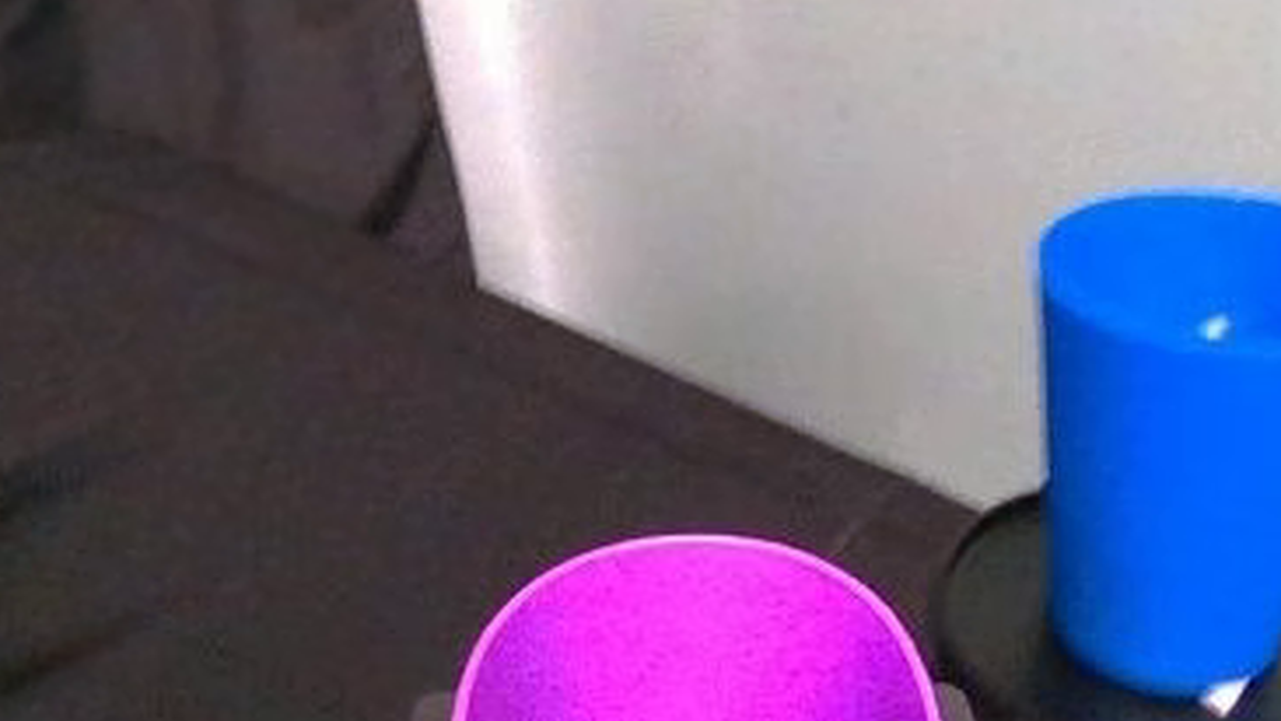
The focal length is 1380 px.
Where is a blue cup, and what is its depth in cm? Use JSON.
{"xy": [1216, 418], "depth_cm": 22.3}
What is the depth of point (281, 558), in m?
0.468
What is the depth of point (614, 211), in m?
0.992
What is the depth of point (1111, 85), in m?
0.661
